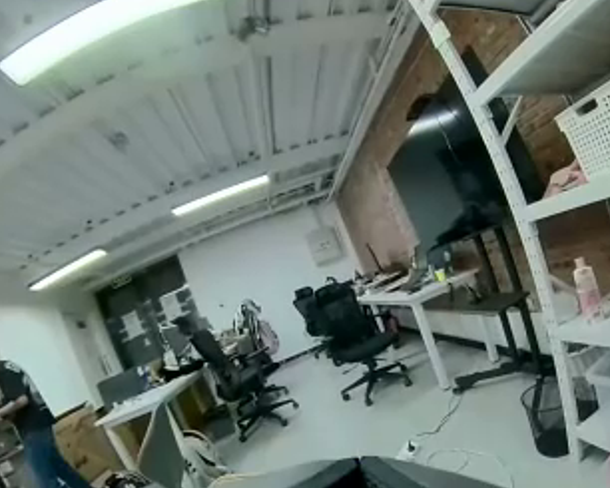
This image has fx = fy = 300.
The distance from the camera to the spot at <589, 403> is 31.0 in.
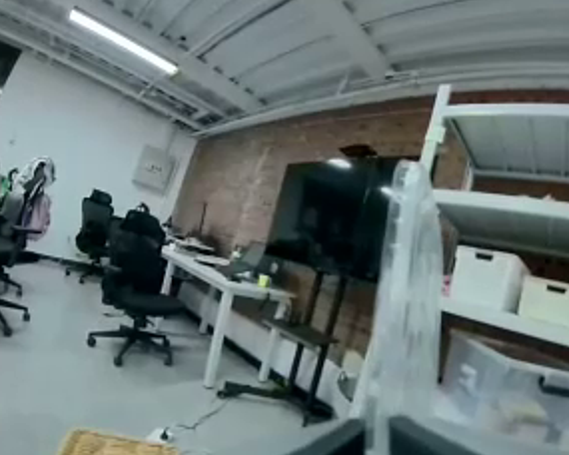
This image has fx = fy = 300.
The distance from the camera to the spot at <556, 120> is 33.7 in.
